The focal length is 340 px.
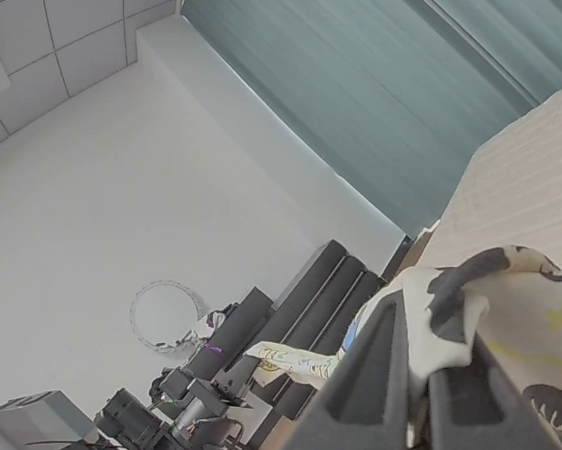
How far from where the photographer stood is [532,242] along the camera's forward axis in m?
0.639

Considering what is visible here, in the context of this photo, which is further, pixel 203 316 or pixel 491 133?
pixel 203 316

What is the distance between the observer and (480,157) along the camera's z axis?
1.301m

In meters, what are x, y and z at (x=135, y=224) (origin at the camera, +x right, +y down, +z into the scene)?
(-1.108, 0.036, 2.707)

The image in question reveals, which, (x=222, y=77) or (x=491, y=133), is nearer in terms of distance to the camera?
(x=491, y=133)

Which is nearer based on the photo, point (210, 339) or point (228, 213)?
point (210, 339)

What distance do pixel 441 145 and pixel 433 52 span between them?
0.614 meters

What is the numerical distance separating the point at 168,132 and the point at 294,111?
112.2 cm

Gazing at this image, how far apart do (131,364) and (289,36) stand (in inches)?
97.51

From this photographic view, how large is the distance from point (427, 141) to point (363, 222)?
3.211 ft

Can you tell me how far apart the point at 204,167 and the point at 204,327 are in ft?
4.071

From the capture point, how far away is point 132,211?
8.940 ft

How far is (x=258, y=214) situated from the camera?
291.6 cm

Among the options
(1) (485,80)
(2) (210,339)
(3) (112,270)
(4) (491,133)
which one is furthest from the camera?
(3) (112,270)

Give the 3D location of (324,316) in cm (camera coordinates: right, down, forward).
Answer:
(28.3, 64.9, 248.8)

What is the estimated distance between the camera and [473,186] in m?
1.180

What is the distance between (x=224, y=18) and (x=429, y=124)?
72.02 inches

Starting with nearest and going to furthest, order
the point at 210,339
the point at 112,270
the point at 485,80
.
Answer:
the point at 485,80
the point at 210,339
the point at 112,270

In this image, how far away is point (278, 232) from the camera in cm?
290.5

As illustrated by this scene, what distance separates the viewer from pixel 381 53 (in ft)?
5.503

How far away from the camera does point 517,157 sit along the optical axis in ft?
3.163

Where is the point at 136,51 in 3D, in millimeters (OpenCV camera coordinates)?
(-1421, -1450, 2917)

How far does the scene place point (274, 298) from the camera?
2774 millimetres
